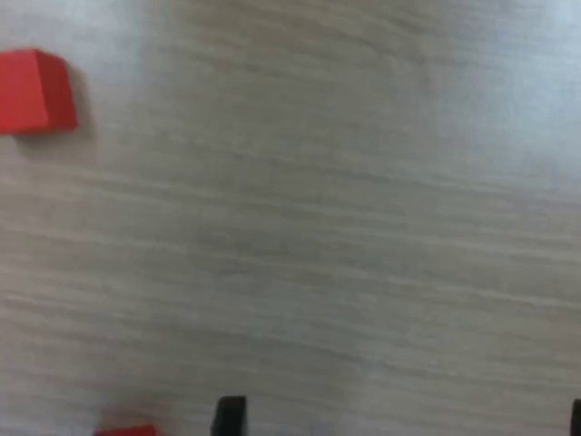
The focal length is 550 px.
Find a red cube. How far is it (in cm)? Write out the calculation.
Pixel: (37, 104)
Opposite edges: (38, 50), (38, 133)
Apparent size = 133 - 50 = 83 px
True size: about 2.7 cm
Distance = focal length * true size / apparent size = 550 * 2.7 / 83 = 17.9 cm
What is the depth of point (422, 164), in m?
0.214
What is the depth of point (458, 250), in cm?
22.0
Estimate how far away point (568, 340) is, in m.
0.228
